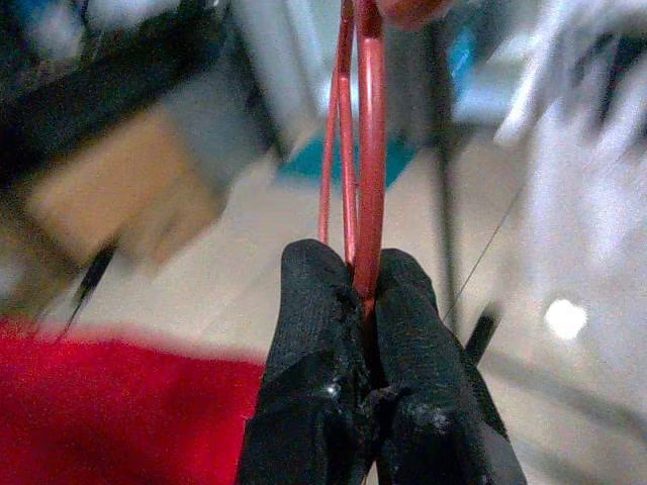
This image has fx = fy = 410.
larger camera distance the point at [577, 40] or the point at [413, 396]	point at [577, 40]
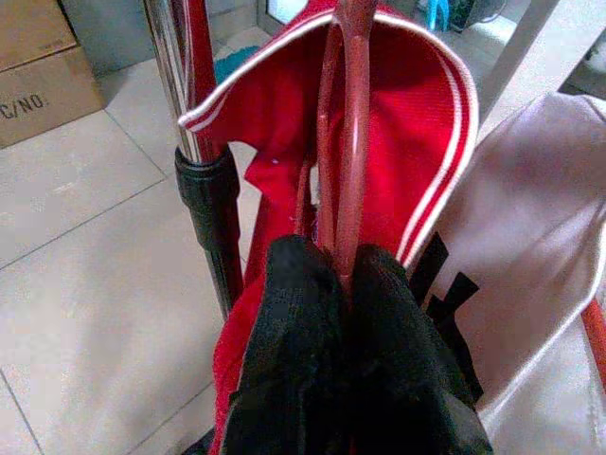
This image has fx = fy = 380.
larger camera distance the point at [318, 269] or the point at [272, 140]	point at [272, 140]
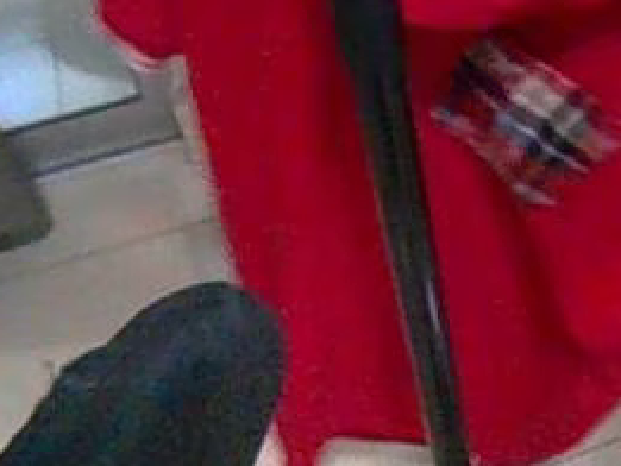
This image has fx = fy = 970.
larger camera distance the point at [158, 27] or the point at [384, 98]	point at [158, 27]
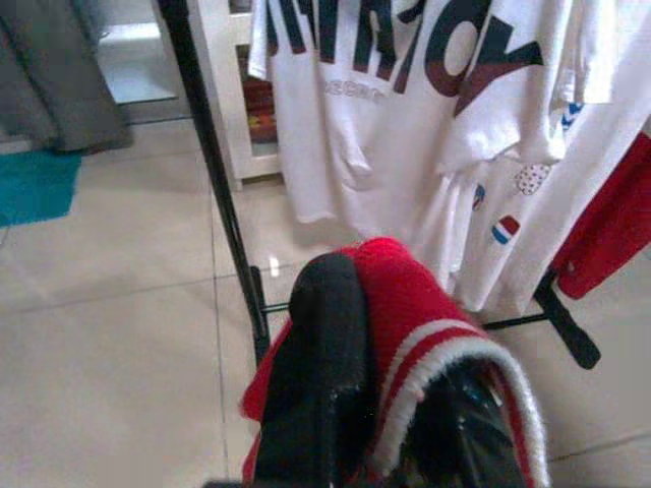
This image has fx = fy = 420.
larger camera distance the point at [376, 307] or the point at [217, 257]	point at [217, 257]
